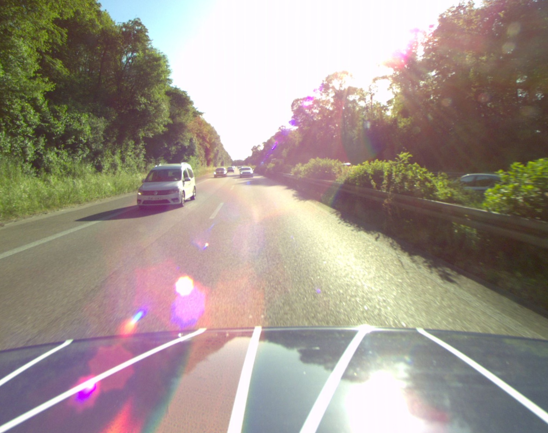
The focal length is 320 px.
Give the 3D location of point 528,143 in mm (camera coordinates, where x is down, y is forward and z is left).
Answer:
(-6043, 26124, -20612)

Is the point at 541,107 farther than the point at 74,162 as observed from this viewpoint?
Yes

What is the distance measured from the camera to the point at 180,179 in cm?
1393

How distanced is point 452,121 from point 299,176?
896 inches

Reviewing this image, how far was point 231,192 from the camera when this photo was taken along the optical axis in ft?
63.5

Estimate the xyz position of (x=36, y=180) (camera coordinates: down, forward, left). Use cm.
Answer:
(-185, 1575, 1241)

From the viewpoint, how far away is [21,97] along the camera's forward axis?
48.1 ft

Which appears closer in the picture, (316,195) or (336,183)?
(336,183)

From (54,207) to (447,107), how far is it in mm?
36083

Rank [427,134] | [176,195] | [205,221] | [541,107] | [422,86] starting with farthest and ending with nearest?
[422,86], [427,134], [541,107], [176,195], [205,221]

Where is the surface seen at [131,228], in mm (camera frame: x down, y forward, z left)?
(309, 9151, 4170)

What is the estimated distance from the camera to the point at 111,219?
35.6 feet

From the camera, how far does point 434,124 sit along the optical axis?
34.3 m

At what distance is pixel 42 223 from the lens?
10.3 m

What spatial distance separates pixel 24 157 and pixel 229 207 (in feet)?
38.5

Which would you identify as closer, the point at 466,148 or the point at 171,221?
the point at 171,221

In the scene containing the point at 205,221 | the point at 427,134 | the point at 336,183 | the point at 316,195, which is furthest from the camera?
the point at 427,134

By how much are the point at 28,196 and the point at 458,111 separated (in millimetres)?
37285

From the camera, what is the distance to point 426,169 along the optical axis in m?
36.8

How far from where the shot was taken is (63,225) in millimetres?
9923

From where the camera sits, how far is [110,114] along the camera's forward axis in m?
25.2

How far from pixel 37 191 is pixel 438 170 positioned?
3685 cm

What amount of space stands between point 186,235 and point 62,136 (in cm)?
1699
